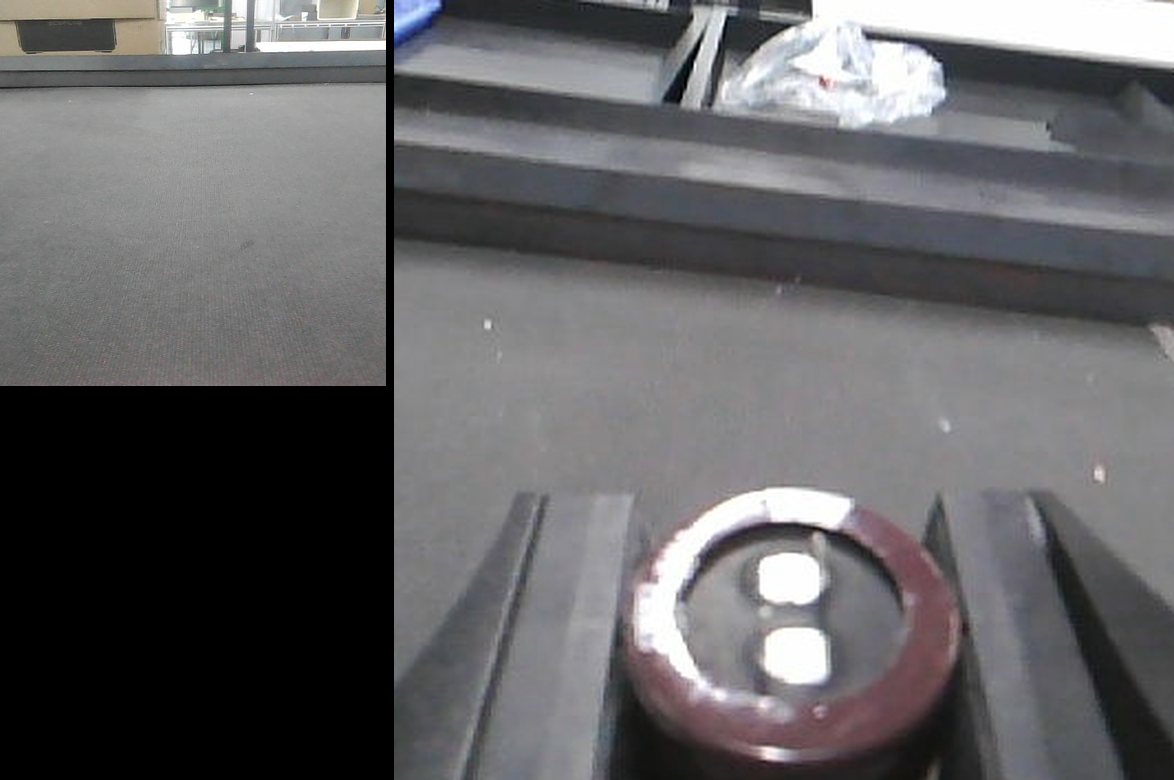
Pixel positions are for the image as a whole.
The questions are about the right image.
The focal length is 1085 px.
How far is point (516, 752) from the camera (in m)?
0.077
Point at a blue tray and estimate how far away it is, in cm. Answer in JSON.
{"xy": [399, 13], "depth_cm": 159.6}
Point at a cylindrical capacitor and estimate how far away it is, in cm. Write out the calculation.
Position in the image: (789, 628)
Edge pixels: (626, 663), (954, 663)
Span in the image = 954 - 626 = 328 px
Physical span ≈ 2.6 cm
Depth = focal length * physical span / span in the image = 1085 * 2.6 / 328 = 8.6 cm
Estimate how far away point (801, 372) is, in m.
0.703
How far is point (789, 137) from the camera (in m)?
1.032
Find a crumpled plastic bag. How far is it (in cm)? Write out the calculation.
Position in the image: (834, 71)
Edge pixels: (744, 60), (945, 86)
Span in the image = sqrt((945 - 744)^2 + (86 - 60)^2) = 203 px
Physical span ≈ 28.3 cm
Depth = focal length * physical span / span in the image = 1085 * 28.3 / 203 = 151.3 cm
